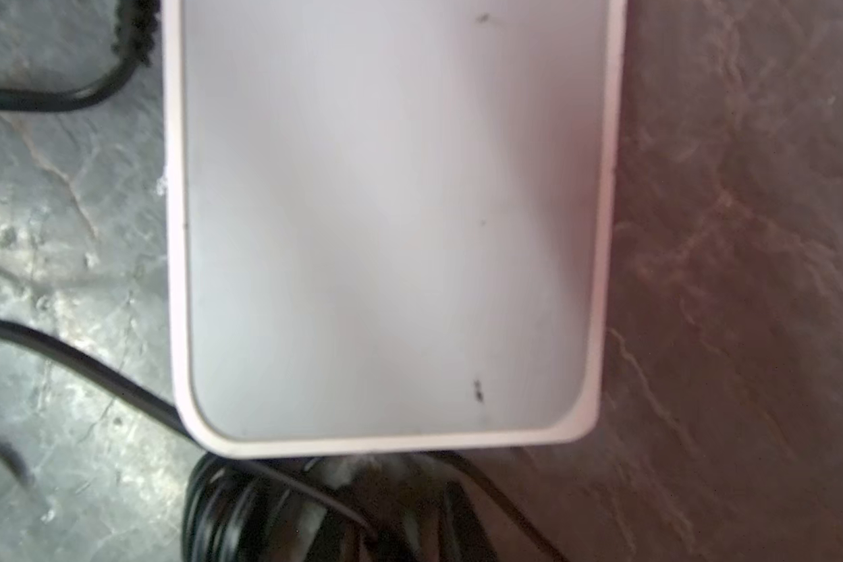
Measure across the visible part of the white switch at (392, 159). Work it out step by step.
Physical size: about 7.0 cm
Edge pixels: (166, 159), (615, 159)
Apparent size = 615 - 166 = 449 px
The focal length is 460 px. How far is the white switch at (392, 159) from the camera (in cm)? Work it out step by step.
Depth = focal length * physical size / apparent size = 460 * 7.0 / 449 = 7.2 cm
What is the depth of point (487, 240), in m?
0.073
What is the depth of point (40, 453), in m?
0.089
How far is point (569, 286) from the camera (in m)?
0.076
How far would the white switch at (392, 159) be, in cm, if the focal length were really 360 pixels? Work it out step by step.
Depth = focal length * physical size / apparent size = 360 * 7.0 / 449 = 5.6 cm
